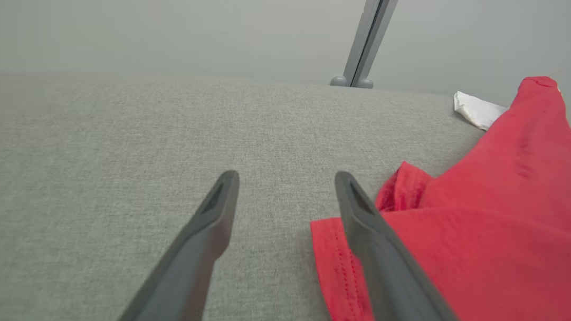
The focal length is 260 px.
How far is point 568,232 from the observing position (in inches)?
5.44

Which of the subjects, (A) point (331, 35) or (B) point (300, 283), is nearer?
(B) point (300, 283)

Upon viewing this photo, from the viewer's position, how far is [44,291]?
0.13 m

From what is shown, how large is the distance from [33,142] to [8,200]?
5.8 centimetres

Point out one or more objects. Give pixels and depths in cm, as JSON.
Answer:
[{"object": "garment", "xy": [496, 226], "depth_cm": 12.9}]

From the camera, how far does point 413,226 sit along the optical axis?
135mm

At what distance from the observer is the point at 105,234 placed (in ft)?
0.49

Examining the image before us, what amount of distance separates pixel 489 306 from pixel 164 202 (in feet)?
0.62

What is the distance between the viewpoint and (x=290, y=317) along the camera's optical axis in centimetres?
13.0

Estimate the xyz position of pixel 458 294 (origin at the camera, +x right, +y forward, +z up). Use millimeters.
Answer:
(79, 113, -62)

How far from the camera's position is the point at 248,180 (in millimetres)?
189

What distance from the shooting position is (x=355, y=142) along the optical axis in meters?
0.24

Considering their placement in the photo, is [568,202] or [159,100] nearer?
[568,202]

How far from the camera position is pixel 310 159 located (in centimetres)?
21.2

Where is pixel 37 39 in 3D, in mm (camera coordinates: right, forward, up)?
(-488, 500, 238)

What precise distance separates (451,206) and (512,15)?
66.5cm

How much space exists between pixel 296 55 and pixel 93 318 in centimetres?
55.7

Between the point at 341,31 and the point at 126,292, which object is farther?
the point at 341,31
